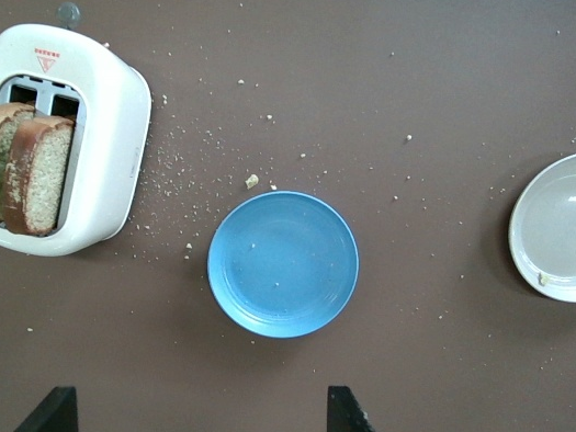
The blue plate at (284, 257): still ahead of the fingertips after they advance 23 centimetres in the direction they face? yes
From the wrist camera view, how far is the slice at (35, 170) from the fingertips, in centimetres? No need to be exact. Don't use digits. twenty-seven centimetres
what sideways move puts the gripper in line with the blue plate at (284, 257), in centimetres? No need to be exact. Don't use digits. right eight centimetres
